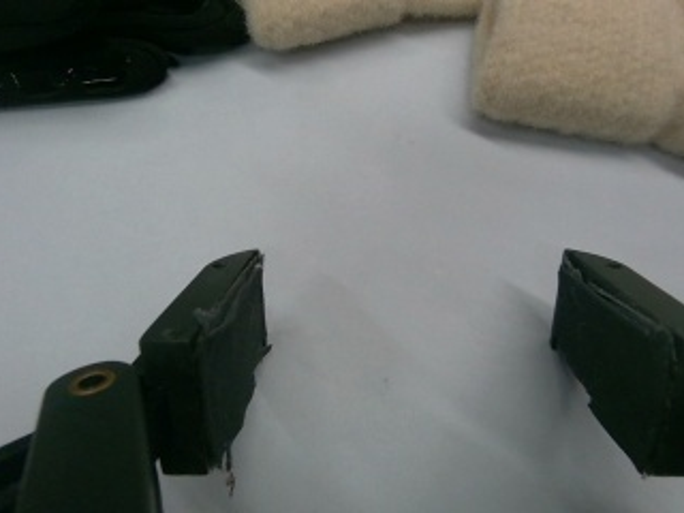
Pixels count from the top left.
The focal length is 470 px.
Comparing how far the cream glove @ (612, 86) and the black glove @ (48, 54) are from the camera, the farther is the black glove.
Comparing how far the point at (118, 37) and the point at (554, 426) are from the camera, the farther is the point at (118, 37).
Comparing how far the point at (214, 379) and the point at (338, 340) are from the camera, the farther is the point at (338, 340).
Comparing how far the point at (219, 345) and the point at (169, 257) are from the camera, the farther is the point at (169, 257).
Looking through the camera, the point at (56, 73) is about 0.15 m away.
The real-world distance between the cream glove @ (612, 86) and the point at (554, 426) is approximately 0.09 m.
